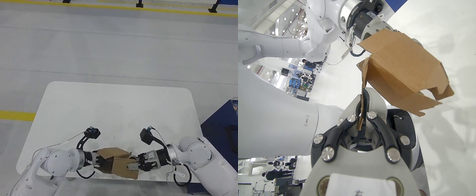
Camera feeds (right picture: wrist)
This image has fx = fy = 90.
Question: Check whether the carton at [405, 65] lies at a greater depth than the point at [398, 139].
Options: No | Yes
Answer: Yes

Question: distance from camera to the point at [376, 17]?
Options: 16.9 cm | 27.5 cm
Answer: 16.9 cm

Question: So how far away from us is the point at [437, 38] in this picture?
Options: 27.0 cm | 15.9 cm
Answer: 27.0 cm

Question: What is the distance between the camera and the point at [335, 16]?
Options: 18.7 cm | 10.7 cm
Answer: 18.7 cm

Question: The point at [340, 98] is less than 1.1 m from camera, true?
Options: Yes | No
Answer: No

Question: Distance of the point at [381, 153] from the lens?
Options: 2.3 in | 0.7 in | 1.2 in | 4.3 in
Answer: 2.3 in

